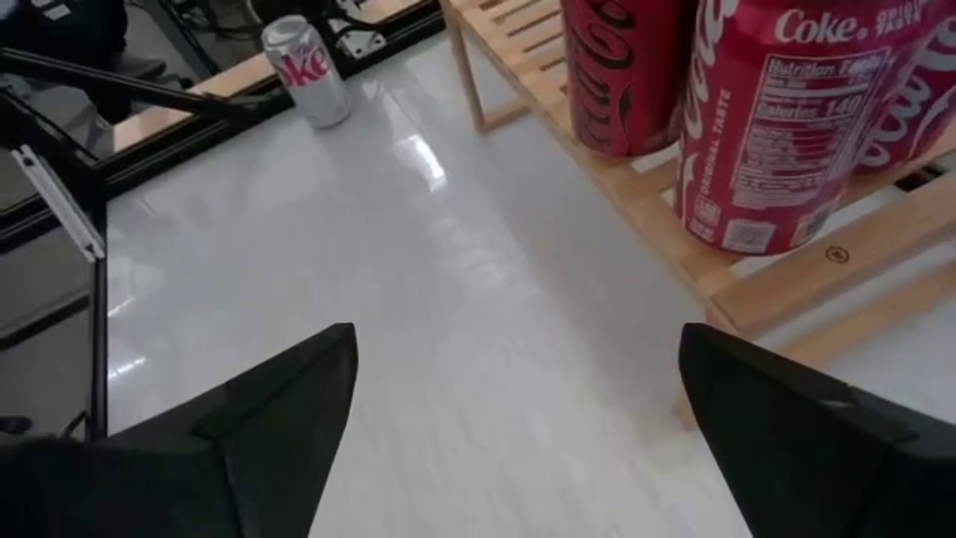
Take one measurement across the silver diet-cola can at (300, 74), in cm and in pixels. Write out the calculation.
True size ≈ 6.4 cm
Edges: (282, 84), (330, 60)
Size in the image = sqrt((330 - 282)^2 + (84 - 60)^2) = 54 px
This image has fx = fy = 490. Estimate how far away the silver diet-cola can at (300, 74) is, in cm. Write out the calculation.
Depth = focal length * true size / size in the image = 490 * 6.4 / 54 = 58.1 cm
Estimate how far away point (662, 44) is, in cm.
20.4
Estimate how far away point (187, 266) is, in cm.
56.3
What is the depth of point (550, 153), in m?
0.526
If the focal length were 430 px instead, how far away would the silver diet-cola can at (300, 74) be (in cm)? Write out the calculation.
Depth = focal length * true size / size in the image = 430 * 6.4 / 54 = 51.0 cm
